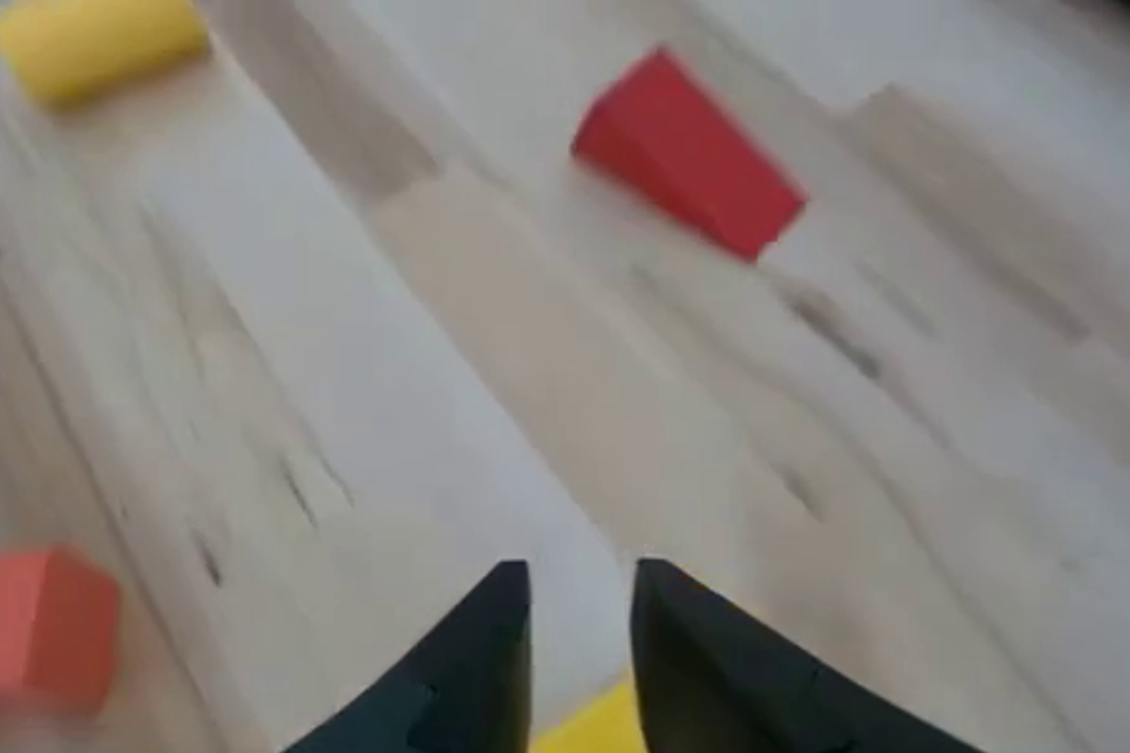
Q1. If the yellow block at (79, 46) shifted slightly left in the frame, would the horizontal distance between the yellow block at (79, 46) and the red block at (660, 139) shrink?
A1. No

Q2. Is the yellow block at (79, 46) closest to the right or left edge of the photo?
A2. Left

